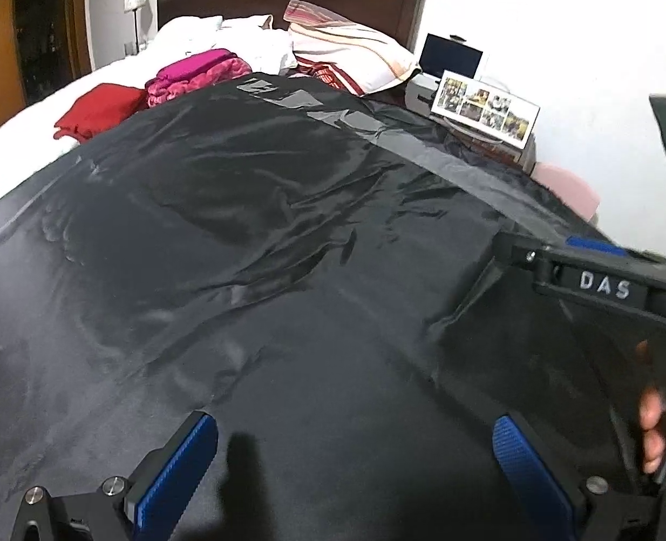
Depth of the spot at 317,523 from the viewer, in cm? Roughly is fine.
About 10 cm from the camera.
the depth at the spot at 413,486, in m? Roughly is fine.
About 0.11 m.
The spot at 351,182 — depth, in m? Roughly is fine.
Looks like 0.24 m.
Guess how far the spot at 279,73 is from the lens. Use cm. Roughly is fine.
It's 108 cm away.
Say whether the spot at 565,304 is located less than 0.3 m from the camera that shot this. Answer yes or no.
yes
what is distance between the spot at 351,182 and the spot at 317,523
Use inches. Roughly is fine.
I get 8 in.
